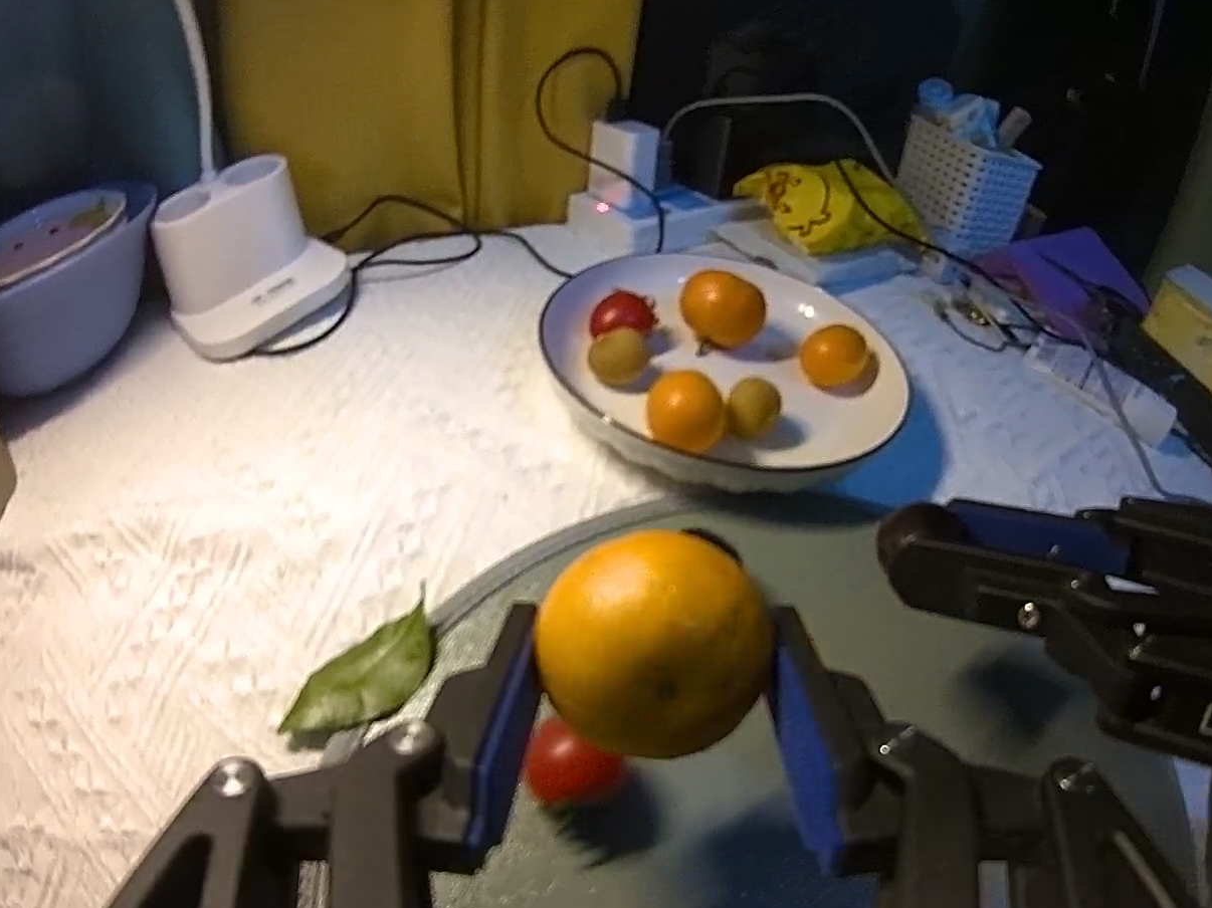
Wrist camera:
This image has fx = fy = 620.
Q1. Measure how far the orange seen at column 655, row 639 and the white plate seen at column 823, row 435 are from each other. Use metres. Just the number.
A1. 0.20

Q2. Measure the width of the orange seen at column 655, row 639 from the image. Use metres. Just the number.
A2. 0.04

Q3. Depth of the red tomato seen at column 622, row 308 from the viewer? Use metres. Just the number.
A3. 0.29

